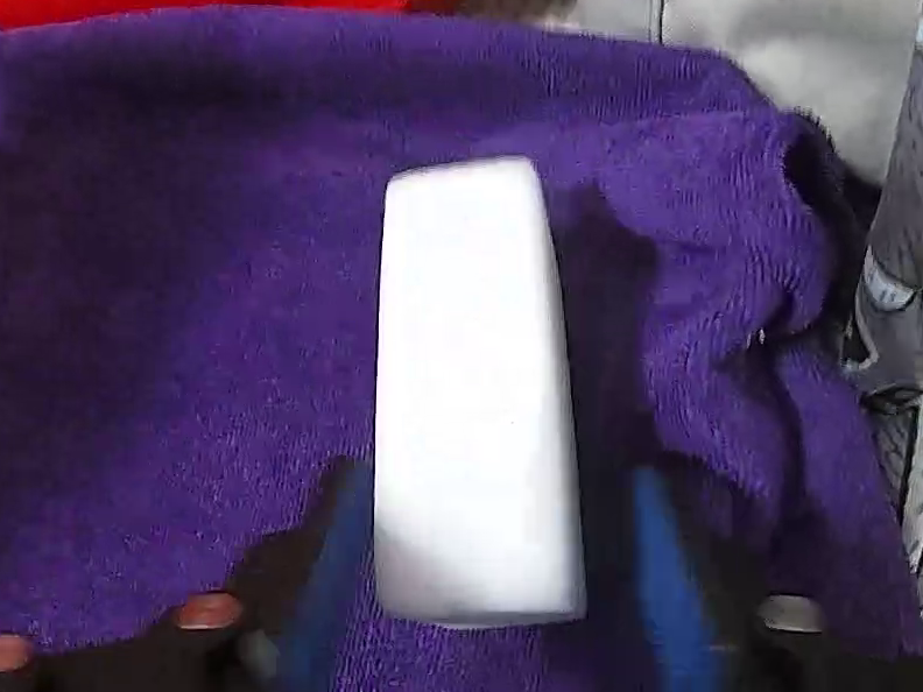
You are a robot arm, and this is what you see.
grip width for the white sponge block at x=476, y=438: 3.0 cm
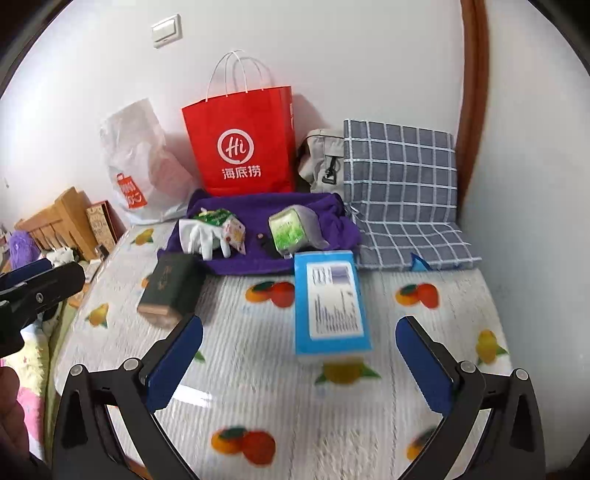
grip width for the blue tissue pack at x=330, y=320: 8.7 cm
